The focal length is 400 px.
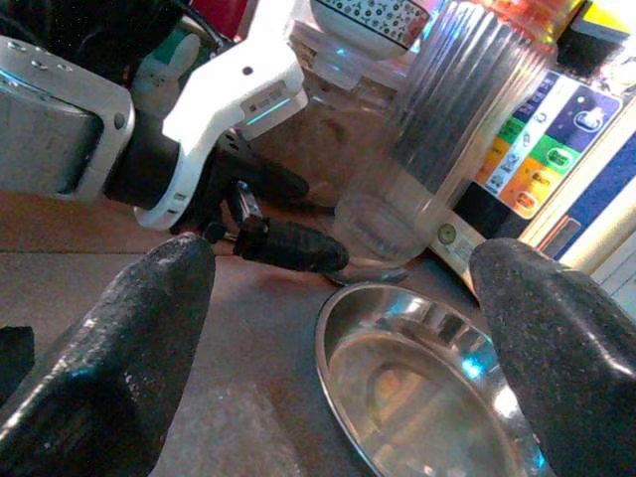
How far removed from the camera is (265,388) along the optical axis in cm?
20.9

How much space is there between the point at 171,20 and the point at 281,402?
0.25m

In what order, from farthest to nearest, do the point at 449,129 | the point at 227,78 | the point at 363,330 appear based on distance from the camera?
the point at 449,129 → the point at 363,330 → the point at 227,78

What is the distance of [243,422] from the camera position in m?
0.17

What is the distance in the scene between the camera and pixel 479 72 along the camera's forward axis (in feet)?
0.98

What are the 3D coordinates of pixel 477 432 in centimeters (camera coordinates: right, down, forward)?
(9.6, 11.9, 24.0)

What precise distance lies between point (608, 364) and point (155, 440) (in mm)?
72

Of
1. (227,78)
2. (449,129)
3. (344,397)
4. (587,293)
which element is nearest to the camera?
(587,293)

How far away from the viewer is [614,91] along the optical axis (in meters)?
0.28

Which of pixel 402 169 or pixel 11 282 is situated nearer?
pixel 11 282

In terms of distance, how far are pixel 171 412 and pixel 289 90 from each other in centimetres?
16.3

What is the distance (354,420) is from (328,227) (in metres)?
0.20

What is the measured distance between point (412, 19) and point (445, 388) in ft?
0.90

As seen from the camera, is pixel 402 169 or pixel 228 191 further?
pixel 402 169

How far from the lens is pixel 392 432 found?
0.22 m

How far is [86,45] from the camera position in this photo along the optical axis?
10.42 inches

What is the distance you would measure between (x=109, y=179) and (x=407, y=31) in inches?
10.06

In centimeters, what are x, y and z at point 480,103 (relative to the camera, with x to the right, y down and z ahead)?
(12.5, -10.0, 30.6)

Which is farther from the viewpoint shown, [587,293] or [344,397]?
[344,397]

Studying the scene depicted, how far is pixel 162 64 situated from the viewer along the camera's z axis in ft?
1.12

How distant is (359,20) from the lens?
1.008 ft

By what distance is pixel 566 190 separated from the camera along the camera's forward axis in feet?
0.97

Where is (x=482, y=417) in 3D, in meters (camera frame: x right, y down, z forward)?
(0.103, 0.114, 0.249)
